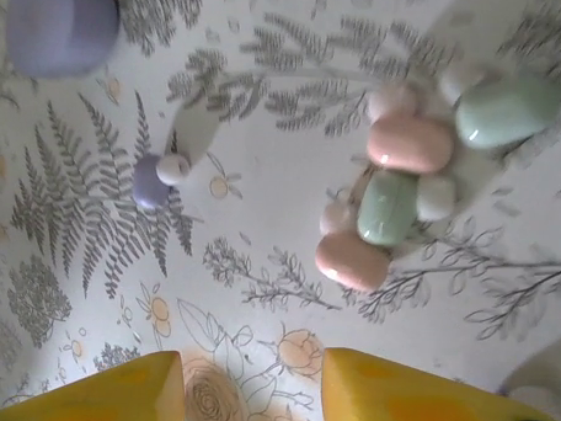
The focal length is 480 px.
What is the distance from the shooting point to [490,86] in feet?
0.372

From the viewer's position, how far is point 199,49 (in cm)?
17.4

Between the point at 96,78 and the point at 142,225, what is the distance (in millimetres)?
71

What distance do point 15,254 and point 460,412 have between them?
11.22 inches

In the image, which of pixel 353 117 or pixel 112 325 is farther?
pixel 112 325

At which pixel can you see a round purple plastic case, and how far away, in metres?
(62,19), 0.180 metres

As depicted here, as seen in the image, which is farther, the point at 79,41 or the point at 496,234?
the point at 79,41

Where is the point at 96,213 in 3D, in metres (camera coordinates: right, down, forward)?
(-0.089, 0.001, 0.228)

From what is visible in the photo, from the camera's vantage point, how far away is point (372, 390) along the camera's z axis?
2.94 inches

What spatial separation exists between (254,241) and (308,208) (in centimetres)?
2.7

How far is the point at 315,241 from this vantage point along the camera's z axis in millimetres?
158

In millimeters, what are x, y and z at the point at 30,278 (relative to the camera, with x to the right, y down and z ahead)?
(-150, 41, 278)

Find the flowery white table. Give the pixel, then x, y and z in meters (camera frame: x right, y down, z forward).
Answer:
(256, 265), at (-0.009, 0.020, 0.174)

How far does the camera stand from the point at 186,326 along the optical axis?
0.201m

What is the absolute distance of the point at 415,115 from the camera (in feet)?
0.425

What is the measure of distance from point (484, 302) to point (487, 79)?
5.7 cm

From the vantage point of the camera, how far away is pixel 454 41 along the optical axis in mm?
124

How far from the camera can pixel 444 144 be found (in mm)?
122

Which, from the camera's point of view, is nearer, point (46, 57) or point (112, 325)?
point (46, 57)

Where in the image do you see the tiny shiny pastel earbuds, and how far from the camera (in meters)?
[410,142], 0.121 meters
